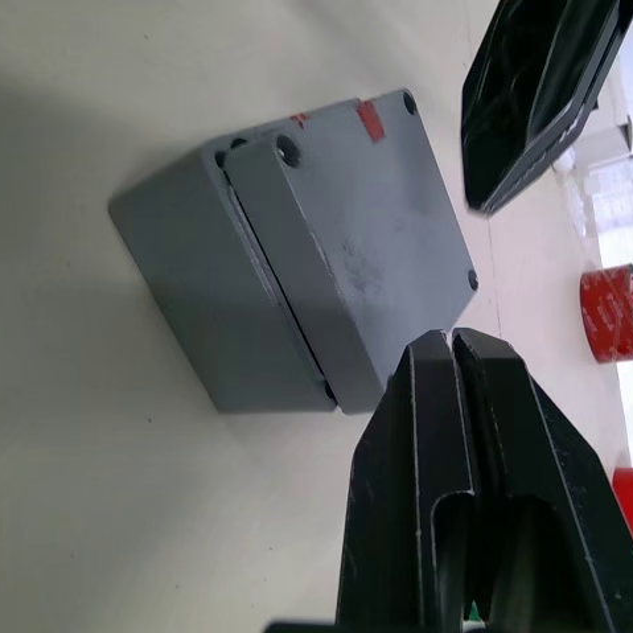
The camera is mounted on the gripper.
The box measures 92 mm across.
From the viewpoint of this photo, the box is 119 mm away.
